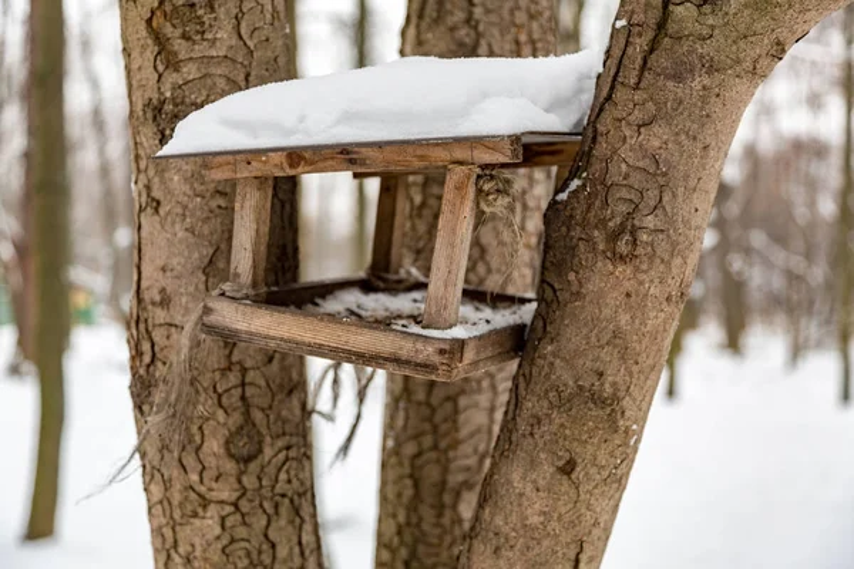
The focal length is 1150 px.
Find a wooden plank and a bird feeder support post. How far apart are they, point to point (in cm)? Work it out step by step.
Wooden plank: pixel (365, 158), depth ≈ 90.9 cm
Bird feeder support post: pixel (451, 248), depth ≈ 91.2 cm
Offset across the image ≈ 9.8 cm
Depth offset = 91.2 − 90.9 = 0.3 cm
Straight-line distance = √(offset across the image² + depth offset²) = √(9.8² + 0.3²) = 9.8 cm
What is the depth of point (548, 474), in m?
0.941
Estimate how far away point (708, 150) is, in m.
0.894
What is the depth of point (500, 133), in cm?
84.3
